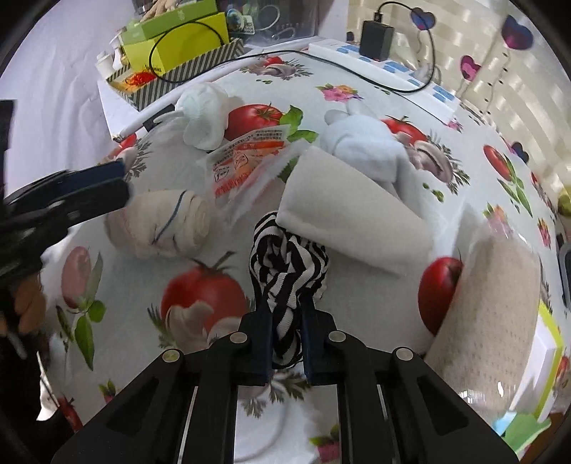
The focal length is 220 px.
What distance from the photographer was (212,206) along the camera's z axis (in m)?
0.167

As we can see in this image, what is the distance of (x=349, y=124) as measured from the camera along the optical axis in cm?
13.3

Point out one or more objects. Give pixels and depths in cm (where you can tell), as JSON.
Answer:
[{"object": "white folded cloth", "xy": [350, 211], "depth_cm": 10.8}, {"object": "yellow-green tray", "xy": [550, 350]}, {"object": "grey-blue glove", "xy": [368, 146], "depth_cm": 12.9}, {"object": "plastic packet", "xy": [246, 164], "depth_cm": 14.7}]

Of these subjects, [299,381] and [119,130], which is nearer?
[299,381]

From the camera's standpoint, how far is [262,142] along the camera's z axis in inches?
6.06

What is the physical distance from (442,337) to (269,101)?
27.5cm

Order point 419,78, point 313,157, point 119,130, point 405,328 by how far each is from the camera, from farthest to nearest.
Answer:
point 119,130 → point 419,78 → point 405,328 → point 313,157

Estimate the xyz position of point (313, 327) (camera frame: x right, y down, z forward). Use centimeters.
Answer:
(1.2, 3.6, 8.4)

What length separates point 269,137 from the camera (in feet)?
0.512

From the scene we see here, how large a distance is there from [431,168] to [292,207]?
169 millimetres

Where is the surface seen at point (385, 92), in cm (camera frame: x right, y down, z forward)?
(14.1, -20.4, 23.0)

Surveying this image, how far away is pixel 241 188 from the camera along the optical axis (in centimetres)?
14.1

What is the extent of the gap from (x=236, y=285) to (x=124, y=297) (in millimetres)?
101

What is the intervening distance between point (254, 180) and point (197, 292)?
0.086 metres

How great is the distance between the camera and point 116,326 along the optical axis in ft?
0.433

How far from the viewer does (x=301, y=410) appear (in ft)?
0.360

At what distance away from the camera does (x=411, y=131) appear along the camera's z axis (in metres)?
0.197
